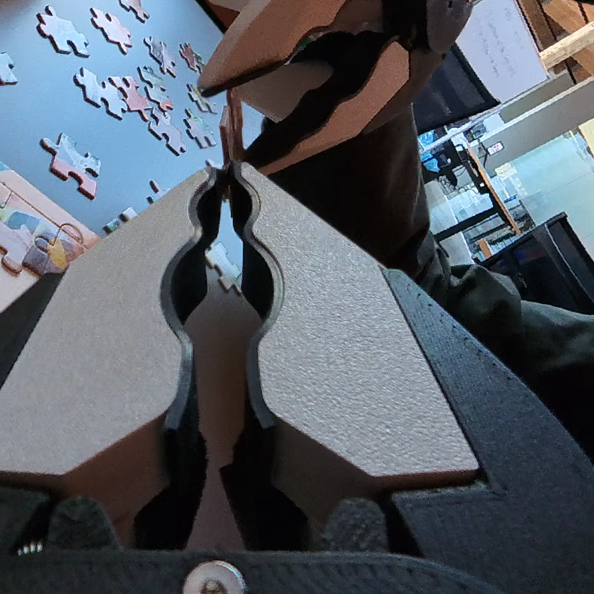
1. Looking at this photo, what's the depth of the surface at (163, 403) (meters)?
0.073 m
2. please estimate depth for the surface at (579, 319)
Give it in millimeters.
465 mm
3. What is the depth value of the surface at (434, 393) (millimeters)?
79 mm
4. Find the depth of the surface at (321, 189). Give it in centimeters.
37.9 cm
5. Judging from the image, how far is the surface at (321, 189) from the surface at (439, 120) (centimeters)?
126.6 cm
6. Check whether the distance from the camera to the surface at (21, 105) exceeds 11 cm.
Yes
